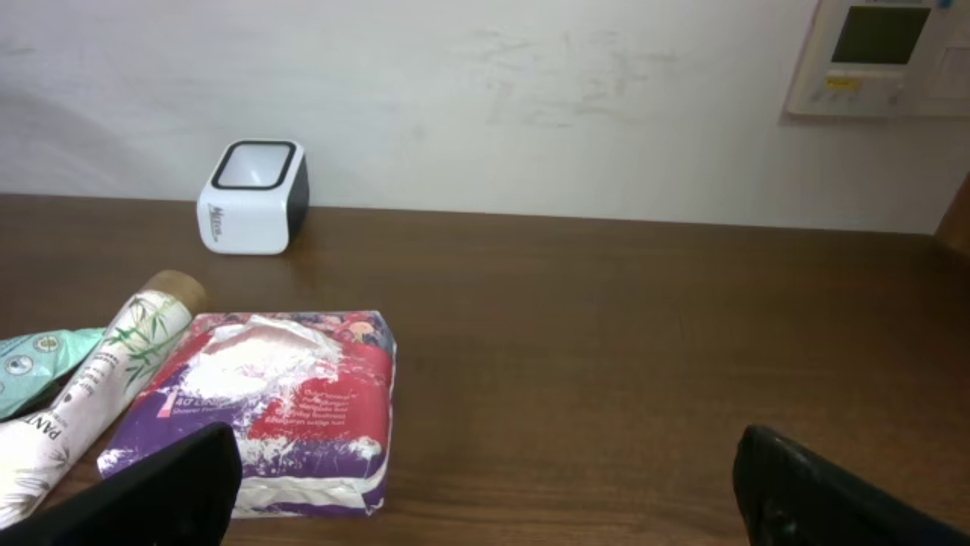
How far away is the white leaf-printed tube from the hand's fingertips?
approximately 11.3 inches
